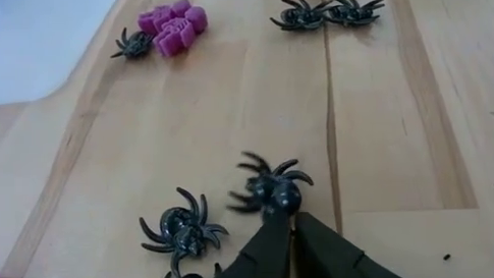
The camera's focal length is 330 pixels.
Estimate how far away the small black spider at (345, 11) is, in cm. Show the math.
Physical size ~ 2.4 cm
Edges: (327, 10), (373, 13)
Apparent size = sqrt((373 - 327)**2 + (13 - 10)**2) = 46 px
Depth = focal length * physical size / apparent size = 330 * 2.4 / 46 = 17.2 cm
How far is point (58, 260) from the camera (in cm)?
12.5
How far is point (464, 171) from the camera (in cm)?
11.2
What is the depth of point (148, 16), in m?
0.20
